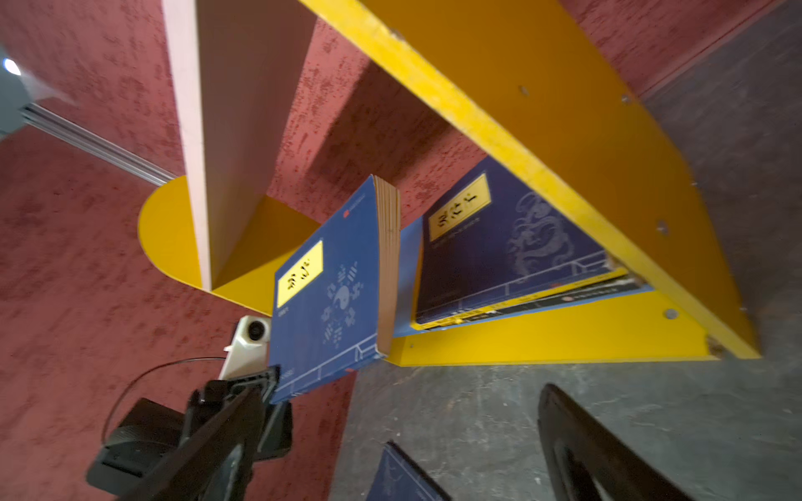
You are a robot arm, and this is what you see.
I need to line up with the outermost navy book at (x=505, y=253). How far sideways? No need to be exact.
0.09 meters right
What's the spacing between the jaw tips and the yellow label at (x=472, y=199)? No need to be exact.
0.21 meters
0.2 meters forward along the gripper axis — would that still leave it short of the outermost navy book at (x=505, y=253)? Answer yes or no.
no
